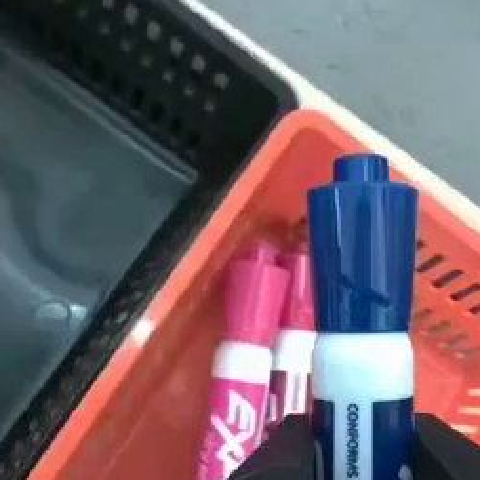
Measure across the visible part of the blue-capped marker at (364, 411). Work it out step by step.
True span ≈ 1.5 cm
Endpoints: (315, 411), (412, 411)
Span in the image = 412 - 315 = 97 px
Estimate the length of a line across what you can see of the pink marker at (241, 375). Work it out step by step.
True span ≈ 1.6 cm
Endpoints: (213, 371), (270, 380)
Span in the image = √((270 - 213)² + (380 - 371)²) = 58 px
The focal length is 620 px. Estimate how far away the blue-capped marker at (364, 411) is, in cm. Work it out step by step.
Distance = focal length × true span / span in the image = 620 × 1.5 / 97 = 9.6 cm
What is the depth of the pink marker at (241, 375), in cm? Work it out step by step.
Distance = focal length × true span / span in the image = 620 × 1.6 / 58 = 17.1 cm
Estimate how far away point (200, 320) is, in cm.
19.0
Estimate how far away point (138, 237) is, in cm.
19.2
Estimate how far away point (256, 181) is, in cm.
14.6
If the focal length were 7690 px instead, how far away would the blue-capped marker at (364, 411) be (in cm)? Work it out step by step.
Distance = focal length × true span / span in the image = 7690 × 1.5 / 97 = 118.9 cm
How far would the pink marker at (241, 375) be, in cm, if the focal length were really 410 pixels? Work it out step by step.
Distance = focal length × true span / span in the image = 410 × 1.6 / 58 = 11.3 cm
